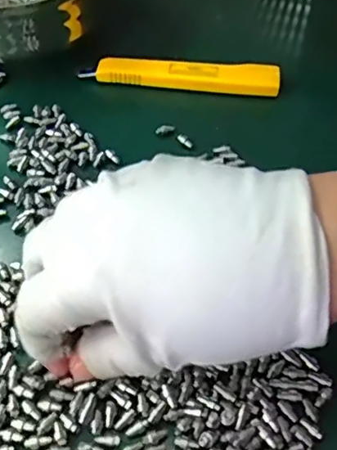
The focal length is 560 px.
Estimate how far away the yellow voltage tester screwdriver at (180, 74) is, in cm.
35.1
